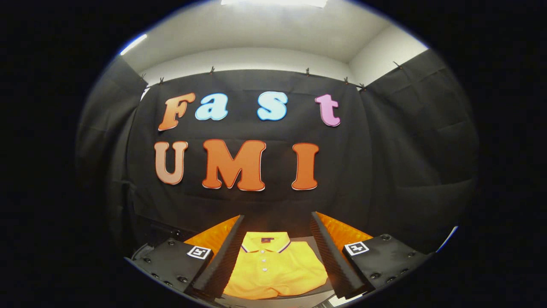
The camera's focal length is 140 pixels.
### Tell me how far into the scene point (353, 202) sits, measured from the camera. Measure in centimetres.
81.6

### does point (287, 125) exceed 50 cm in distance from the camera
yes

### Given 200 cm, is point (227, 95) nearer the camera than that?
yes

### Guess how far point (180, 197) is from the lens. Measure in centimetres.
70.0

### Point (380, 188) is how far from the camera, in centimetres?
75.3

